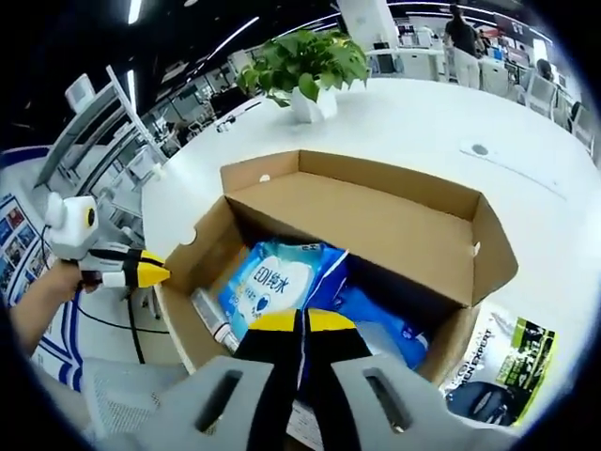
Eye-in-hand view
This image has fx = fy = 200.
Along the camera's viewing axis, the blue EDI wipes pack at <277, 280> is 15.1 cm out.
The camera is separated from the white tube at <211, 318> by 19.8 cm.
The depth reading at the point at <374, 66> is 304.8 cm.
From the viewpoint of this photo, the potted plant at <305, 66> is 38.2 cm away.
